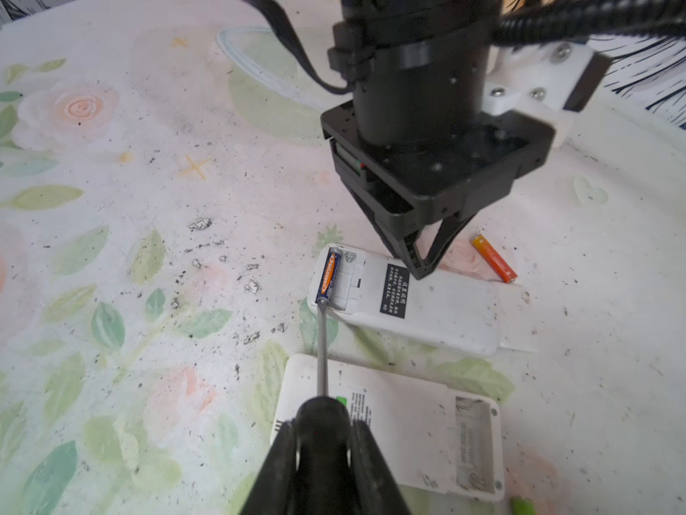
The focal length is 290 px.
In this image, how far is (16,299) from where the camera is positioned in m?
0.189

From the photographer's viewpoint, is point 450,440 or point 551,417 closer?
point 450,440

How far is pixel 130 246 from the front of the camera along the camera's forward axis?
0.217m

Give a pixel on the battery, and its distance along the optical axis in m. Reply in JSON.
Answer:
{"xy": [328, 278], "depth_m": 0.205}

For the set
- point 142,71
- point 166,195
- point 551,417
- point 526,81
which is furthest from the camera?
point 142,71

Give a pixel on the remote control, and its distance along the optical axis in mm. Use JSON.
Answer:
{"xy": [432, 307], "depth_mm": 209}

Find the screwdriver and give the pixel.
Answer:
[322, 352]

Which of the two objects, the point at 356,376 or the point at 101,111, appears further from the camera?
the point at 101,111

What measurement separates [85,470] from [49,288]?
4.85 inches

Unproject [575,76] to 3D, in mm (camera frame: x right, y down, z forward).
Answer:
(117, -86, 161)

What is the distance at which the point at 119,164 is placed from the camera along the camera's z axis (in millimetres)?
250

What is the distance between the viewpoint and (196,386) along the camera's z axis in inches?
7.06

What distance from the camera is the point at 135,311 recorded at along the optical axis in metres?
0.195

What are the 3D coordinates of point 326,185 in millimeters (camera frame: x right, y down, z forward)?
(-16, -60, 266)

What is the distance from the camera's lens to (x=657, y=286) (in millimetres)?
260

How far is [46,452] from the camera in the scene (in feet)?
0.502

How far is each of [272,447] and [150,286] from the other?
185mm

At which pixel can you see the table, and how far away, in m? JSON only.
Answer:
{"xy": [120, 267], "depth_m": 0.209}

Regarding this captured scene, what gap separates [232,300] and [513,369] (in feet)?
0.684

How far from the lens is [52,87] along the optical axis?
28.4 centimetres

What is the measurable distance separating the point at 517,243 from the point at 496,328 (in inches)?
3.45
